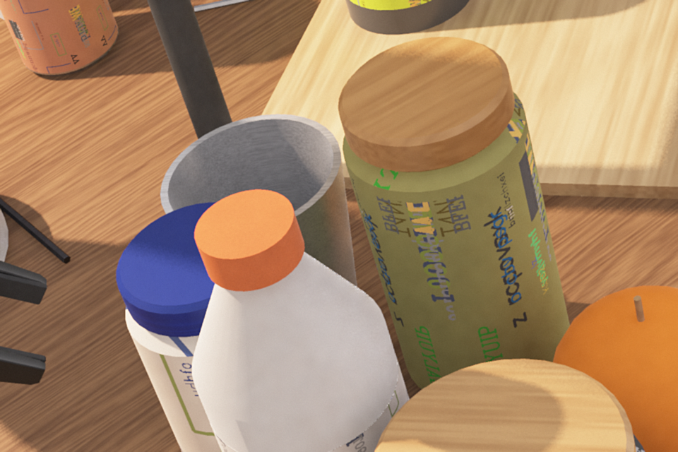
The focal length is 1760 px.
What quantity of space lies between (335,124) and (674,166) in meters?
0.16

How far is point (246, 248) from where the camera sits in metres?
0.51

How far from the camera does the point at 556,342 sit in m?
0.67

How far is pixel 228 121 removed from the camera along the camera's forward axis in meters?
0.79

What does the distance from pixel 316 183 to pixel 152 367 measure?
0.14 metres

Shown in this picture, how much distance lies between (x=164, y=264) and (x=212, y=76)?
0.18 meters

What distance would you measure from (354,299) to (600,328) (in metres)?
0.11

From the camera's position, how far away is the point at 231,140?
2.341 ft

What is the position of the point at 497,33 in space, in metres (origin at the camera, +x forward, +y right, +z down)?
(0.842, 0.076, -0.092)

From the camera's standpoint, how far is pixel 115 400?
2.377 feet

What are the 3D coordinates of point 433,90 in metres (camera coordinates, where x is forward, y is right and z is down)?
(0.605, 0.032, -0.046)

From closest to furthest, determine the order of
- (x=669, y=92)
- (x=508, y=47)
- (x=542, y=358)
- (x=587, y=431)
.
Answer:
(x=587, y=431) < (x=542, y=358) < (x=669, y=92) < (x=508, y=47)

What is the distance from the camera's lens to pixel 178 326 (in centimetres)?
58.9

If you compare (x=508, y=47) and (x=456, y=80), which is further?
(x=508, y=47)

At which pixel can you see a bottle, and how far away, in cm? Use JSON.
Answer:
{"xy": [287, 339], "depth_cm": 51.9}

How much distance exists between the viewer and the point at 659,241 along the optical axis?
720mm

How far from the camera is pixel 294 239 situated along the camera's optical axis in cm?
51.1
